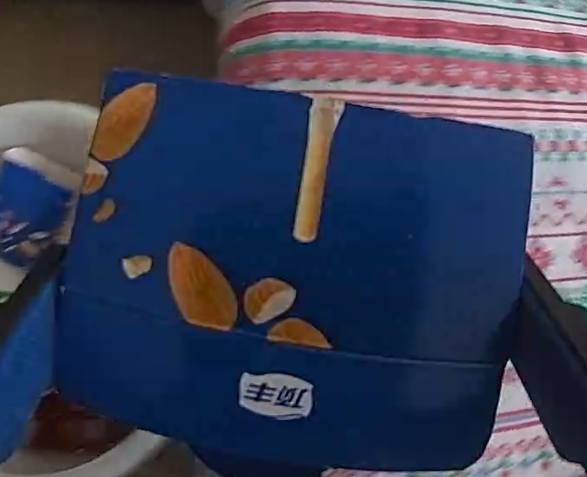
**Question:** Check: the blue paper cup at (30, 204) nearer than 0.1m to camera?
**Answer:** no

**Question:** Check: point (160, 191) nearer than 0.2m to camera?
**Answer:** yes

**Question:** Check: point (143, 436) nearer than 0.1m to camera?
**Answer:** no

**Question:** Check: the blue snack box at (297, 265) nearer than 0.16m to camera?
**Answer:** yes

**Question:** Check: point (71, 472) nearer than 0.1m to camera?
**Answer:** no

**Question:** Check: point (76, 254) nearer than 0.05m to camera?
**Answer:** no

